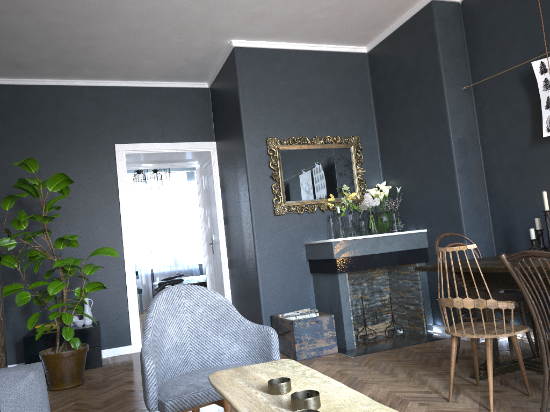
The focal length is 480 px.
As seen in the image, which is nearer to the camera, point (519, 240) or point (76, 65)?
point (519, 240)

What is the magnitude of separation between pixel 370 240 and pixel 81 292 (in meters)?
2.56

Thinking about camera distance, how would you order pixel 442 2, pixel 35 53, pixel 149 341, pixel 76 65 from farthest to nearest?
pixel 76 65 > pixel 35 53 > pixel 442 2 > pixel 149 341

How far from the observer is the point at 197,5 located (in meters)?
3.93

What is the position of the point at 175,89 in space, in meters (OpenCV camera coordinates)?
(-1.16, -1.46, 5.58)

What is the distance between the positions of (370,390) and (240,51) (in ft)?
10.9

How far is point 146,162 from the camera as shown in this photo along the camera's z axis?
6.15 meters

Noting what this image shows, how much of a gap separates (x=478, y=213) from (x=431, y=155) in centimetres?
67

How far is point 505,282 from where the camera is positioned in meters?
2.74

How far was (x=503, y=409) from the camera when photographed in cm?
243

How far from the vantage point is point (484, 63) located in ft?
13.3

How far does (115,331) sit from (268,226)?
6.74ft

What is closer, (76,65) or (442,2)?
(442,2)

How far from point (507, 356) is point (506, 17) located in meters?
2.62

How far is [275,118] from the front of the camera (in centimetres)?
473

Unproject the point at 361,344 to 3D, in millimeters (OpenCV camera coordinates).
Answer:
(773, 1177, 4270)

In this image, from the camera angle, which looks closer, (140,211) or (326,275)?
(326,275)

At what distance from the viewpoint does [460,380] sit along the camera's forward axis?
117 inches

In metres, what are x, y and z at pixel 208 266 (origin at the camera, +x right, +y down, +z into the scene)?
(-0.89, 0.71, 6.41)

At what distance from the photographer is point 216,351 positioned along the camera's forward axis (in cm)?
232

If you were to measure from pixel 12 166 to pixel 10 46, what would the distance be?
124 centimetres

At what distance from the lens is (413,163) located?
15.0 ft

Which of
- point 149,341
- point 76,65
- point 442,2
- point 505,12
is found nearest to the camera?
point 149,341
